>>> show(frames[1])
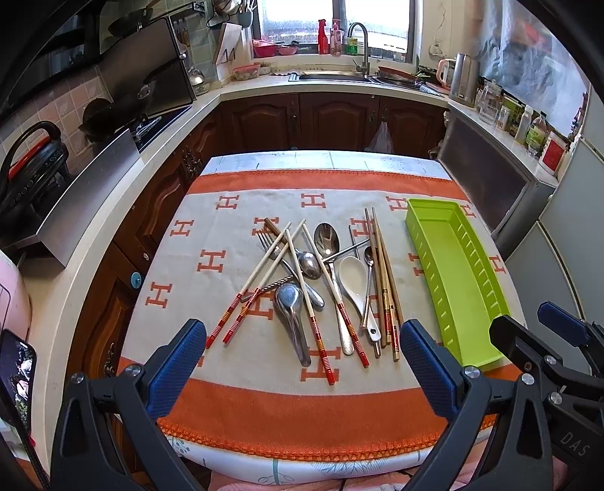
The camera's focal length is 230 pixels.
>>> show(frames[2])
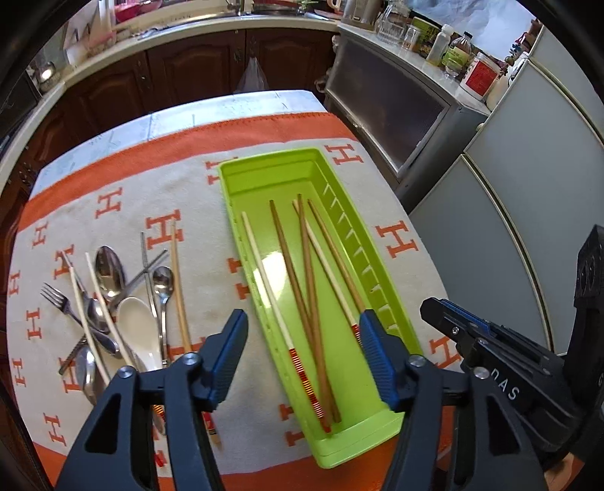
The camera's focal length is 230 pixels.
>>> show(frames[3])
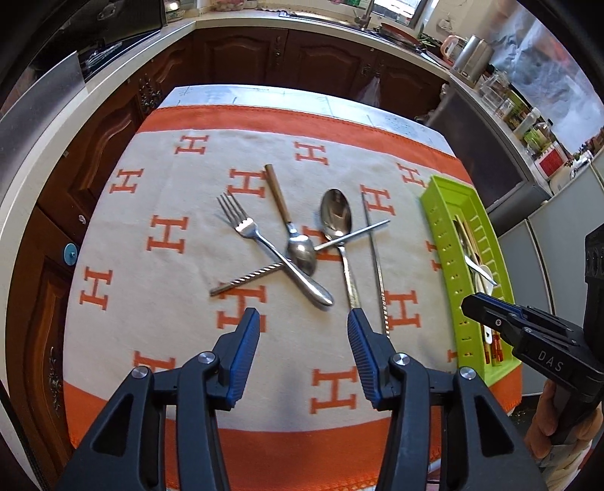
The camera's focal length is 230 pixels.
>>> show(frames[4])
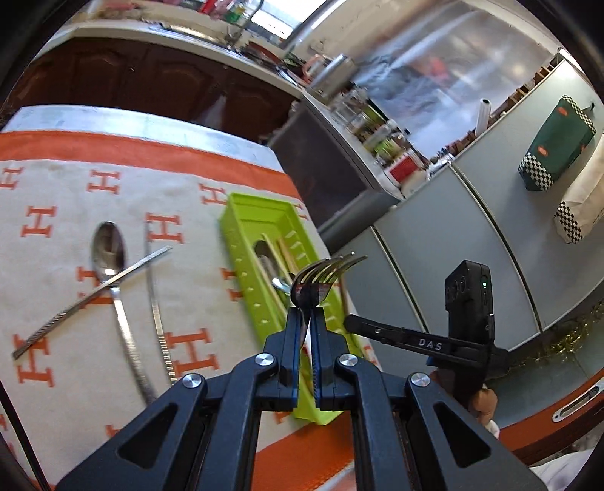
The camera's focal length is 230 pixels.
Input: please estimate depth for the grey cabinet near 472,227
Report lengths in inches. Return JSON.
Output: {"estimate_in": 19.7}
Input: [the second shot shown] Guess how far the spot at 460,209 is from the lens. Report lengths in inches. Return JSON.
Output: {"estimate_in": 19.1}
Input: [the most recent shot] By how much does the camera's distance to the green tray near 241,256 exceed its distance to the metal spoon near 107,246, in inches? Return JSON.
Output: {"estimate_in": 4.1}
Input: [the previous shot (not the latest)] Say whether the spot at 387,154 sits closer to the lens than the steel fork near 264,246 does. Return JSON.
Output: {"estimate": false}
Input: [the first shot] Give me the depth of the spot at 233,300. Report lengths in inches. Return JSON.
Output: {"estimate_in": 12.5}
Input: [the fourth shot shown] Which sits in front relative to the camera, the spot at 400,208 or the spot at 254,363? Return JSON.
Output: {"estimate": "spot at 254,363"}
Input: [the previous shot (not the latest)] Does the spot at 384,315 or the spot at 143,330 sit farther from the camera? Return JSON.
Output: {"estimate": "spot at 384,315"}
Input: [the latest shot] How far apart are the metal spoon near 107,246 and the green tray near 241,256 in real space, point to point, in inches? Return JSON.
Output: {"estimate_in": 6.2}
